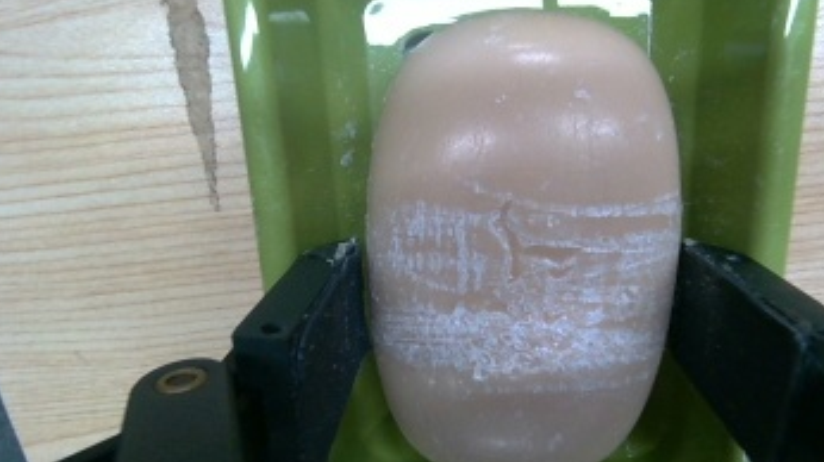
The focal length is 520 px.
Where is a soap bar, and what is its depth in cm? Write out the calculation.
Position in the image: (525, 220)
Endpoints: (367, 247), (677, 247)
Size in pixels = 677 - 367 = 310 px
Physical size ≈ 4.8 cm
Depth = focal length * physical size / size in pixels = 520 * 4.8 / 310 = 8.1 cm
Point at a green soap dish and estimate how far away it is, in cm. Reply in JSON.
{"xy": [320, 36], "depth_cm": 10.5}
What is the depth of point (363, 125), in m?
0.099
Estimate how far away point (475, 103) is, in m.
0.074
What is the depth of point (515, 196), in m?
0.073
